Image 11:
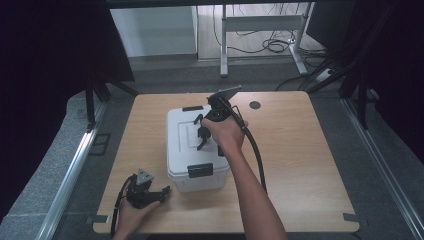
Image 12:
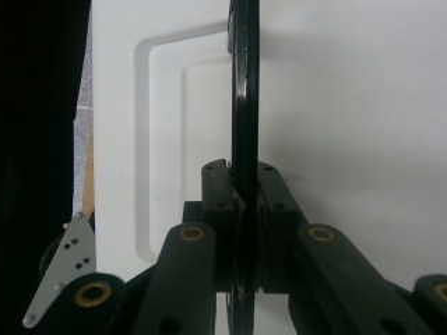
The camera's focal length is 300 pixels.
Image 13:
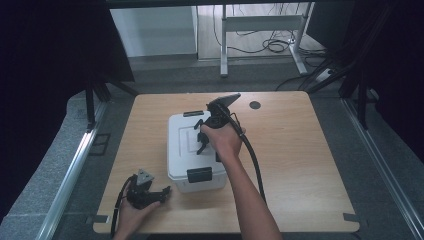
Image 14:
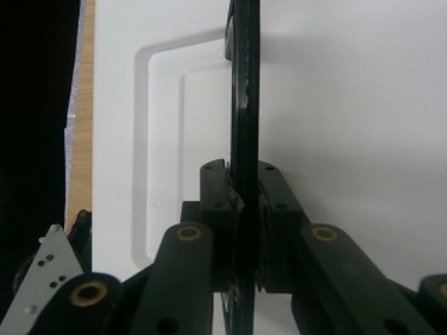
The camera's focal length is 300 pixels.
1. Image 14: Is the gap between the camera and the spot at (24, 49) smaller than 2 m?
yes
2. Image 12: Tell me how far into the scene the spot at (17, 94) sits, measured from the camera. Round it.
0.96 m
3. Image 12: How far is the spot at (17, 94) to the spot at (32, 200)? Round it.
0.39 m
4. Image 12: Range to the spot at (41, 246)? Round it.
1.15 m
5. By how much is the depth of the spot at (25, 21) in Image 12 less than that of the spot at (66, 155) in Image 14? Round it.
0.26 m
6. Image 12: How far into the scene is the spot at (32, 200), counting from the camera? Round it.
1.09 m
